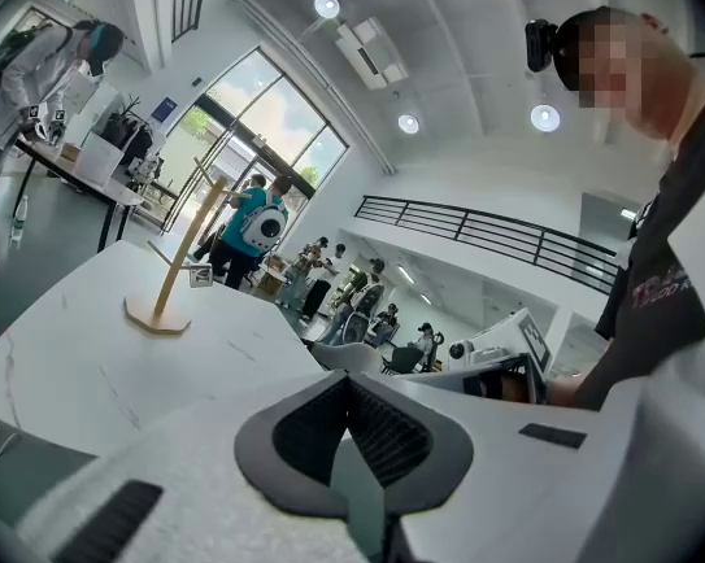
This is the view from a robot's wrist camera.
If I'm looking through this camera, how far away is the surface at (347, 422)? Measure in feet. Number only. 0.3
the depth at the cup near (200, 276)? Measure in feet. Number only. 1.2
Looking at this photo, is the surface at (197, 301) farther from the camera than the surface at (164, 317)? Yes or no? yes
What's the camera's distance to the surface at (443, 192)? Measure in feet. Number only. 13.1
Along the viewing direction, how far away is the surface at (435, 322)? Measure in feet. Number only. 18.5
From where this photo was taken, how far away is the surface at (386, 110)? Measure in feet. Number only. 13.2
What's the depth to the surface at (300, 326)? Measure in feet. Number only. 11.6
